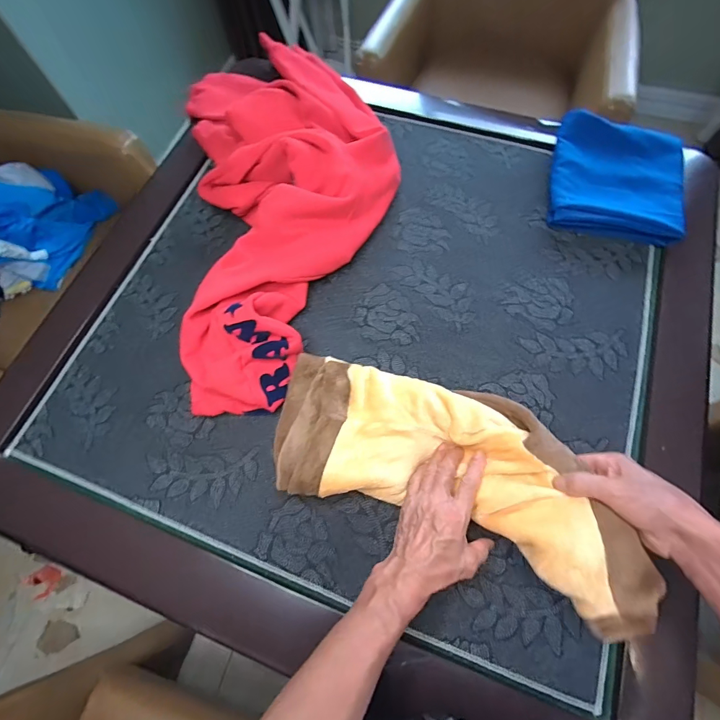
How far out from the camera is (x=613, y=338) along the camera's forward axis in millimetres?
544

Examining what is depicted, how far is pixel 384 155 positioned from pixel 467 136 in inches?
7.27

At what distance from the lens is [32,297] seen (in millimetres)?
926

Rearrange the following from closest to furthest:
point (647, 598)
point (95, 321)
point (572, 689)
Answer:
point (647, 598), point (572, 689), point (95, 321)

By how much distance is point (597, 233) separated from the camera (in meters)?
0.594

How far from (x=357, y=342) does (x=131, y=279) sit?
0.371 metres

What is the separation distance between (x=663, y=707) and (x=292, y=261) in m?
0.668

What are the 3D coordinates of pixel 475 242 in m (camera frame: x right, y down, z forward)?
(0.184, -0.187, 0.606)

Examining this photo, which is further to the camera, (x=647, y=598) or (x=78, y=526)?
(x=78, y=526)

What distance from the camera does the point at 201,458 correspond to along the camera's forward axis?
0.506m

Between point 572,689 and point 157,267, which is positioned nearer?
point 572,689

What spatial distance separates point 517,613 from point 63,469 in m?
0.582

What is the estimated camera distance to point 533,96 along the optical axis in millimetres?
1226

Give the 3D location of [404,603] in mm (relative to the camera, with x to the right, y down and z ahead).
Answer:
(41, 224, 349)

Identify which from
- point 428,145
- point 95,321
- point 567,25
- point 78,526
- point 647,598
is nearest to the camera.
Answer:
point 647,598

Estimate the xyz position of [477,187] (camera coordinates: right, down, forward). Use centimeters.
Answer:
(19.8, -29.1, 64.0)

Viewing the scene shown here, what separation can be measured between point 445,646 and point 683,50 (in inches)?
80.31

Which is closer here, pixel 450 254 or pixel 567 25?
pixel 450 254

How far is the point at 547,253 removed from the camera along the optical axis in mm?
590

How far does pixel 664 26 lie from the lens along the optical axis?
4.481ft

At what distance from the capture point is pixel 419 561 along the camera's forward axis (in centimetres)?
37.4

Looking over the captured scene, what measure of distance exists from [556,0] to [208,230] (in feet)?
3.726

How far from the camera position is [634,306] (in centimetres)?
55.9
